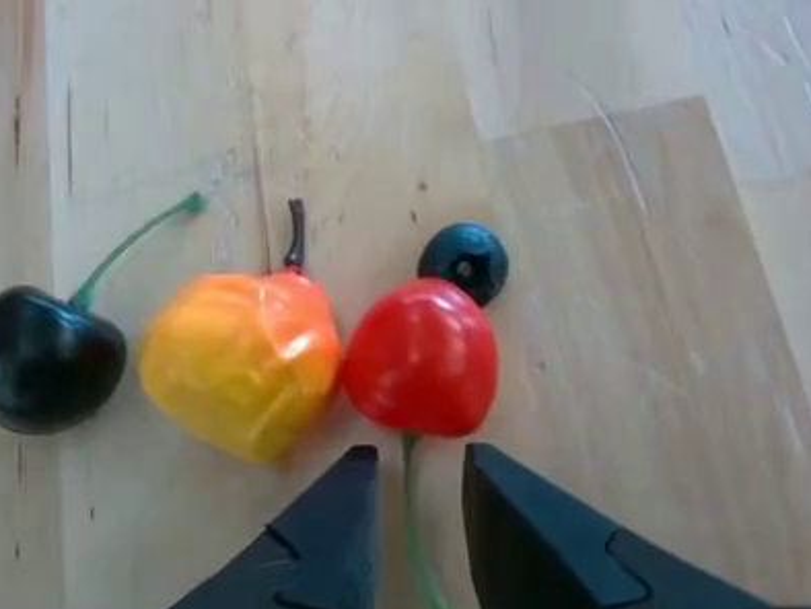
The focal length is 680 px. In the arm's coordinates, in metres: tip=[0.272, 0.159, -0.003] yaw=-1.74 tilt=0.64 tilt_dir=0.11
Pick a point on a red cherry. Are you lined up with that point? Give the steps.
Red cherry: pixel (422, 354)
Going straight down, the gripper lands at: (438, 488)
Offset right in the picture ≈ 0.001 m
Offset up in the picture ≈ 0.017 m
Picture right, in the arm's axes = (cos(yaw), sin(yaw)) = (cos(-1.74), sin(-1.74)) = (-0.168, -0.986)
Picture up, in the arm's axes = (-sin(yaw), cos(yaw)) = (0.986, -0.168)
Move = offset right × picture right + offset up × picture up = 0.001 × (-0.168, -0.986) + 0.017 × (0.986, -0.168) = (0.017, -0.004) m
Goal = tip + move = (0.272, 0.159) + (0.017, -0.004) = (0.289, 0.155) m
Length of the move = √(0.017² + (-0.004)²) = 0.017 m
Lined up (within 0.02 m)? 0.017 < 0.02, so yes
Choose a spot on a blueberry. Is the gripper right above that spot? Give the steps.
Blueberry: pixel (466, 260)
Going straight down, the gripper lands at: (438, 488)
Offset right in the picture ≈ 0.007 m
Offset up in the picture ≈ 0.038 m
Picture right, in the arm's axes = (cos(yaw), sin(yaw)) = (cos(-1.74), sin(-1.74)) = (-0.168, -0.986)
Picture up, in the arm's axes = (-sin(yaw), cos(yaw)) = (0.986, -0.168)
Move = offset right × picture right + offset up × picture up = 0.007 × (-0.168, -0.986) + 0.038 × (0.986, -0.168) = (0.036, -0.013) m
Goal = tip + move = (0.272, 0.159) + (0.036, -0.013) = (0.308, 0.146) m
Length of the move = √(0.036² + (-0.013)²) = 0.038 m
Lined up (within 0.02 m)? 0.038 ≥ 0.02, so no
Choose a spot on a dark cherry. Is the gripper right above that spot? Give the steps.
Dark cherry: pixel (42, 361)
Going straight down, the gripper lands at: (438, 488)
Offset right in the picture ≈ -0.063 m
Offset up in the picture ≈ 0.020 m
Picture right, in the arm's axes = (cos(yaw), sin(yaw)) = (cos(-1.74), sin(-1.74)) = (-0.168, -0.986)
Picture up, in the arm's axes = (-sin(yaw), cos(yaw)) = (0.986, -0.168)
Move = offset right × picture right + offset up × picture up = -0.063 × (-0.168, -0.986) + 0.020 × (0.986, -0.168) = (0.030, 0.059) m
Goal = tip + move = (0.272, 0.159) + (0.030, 0.059) = (0.302, 0.218) m
Length of the move = √(0.030² + 0.059²) = 0.066 m
Lined up (within 0.02 m)? 0.066 ≥ 0.02, so no
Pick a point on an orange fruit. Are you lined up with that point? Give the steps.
Orange fruit: pixel (243, 365)
Going straight down, the gripper lands at: (438, 488)
Offset right in the picture ≈ -0.024 m
Offset up in the picture ≈ 0.015 m
Picture right, in the arm's axes = (cos(yaw), sin(yaw)) = (cos(-1.74), sin(-1.74)) = (-0.168, -0.986)
Picture up, in the arm's axes = (-sin(yaw), cos(yaw)) = (0.986, -0.168)
Move = offset right × picture right + offset up × picture up = -0.024 × (-0.168, -0.986) + 0.015 × (0.986, -0.168) = (0.019, 0.021) m
Goal = tip + move = (0.272, 0.159) + (0.019, 0.021) = (0.291, 0.180) m
Length of the move = √(0.019² + 0.021²) = 0.028 m
Lined up (within 0.02 m)? 0.028 ≥ 0.02, so no
